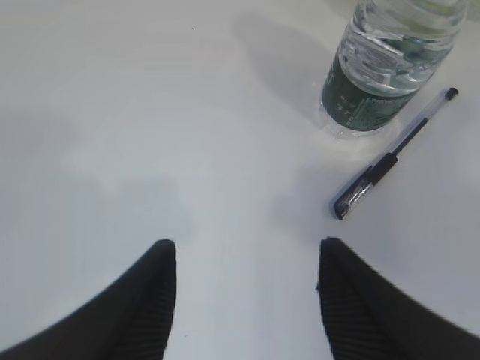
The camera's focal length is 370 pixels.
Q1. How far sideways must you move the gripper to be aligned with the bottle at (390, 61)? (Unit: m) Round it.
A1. Right: 0.08 meters

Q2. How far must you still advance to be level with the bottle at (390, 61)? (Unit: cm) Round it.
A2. Around 11 centimeters

